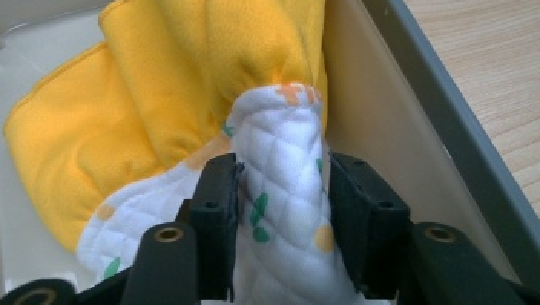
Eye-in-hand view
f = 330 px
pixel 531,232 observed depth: 8.5 centimeters
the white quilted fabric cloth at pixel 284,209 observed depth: 8.6 centimeters
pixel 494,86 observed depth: 20.8 centimeters
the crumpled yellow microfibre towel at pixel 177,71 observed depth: 12.7 centimeters
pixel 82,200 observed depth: 13.1 centimeters
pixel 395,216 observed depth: 7.0 centimeters
